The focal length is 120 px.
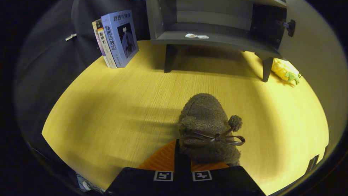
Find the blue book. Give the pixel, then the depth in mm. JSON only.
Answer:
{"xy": [123, 37], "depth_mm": 351}

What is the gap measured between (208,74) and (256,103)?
166 millimetres

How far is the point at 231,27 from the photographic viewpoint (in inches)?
14.47

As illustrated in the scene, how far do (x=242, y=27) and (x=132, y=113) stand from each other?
0.586 metres

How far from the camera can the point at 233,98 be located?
255 mm

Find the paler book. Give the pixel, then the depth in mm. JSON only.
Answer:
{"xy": [101, 42], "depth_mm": 310}

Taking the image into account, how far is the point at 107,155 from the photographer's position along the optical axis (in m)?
0.183

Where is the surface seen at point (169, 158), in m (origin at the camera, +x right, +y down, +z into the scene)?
(-0.006, 0.068, 0.100)

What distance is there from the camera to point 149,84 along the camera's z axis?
313mm

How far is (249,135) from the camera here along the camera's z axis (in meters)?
0.187

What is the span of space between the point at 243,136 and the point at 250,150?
0.037m

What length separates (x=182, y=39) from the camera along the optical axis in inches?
9.04

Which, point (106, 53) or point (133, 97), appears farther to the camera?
point (106, 53)

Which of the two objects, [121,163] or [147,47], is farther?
[147,47]

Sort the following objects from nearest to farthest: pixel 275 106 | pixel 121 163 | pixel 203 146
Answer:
1. pixel 203 146
2. pixel 121 163
3. pixel 275 106

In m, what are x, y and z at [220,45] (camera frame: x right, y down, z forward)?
(0.102, -0.134, 0.219)

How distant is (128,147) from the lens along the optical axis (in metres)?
0.198

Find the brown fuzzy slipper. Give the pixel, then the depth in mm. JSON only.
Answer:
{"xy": [207, 128], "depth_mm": 120}

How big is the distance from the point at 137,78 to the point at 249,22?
1.801ft

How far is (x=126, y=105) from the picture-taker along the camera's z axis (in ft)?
0.884
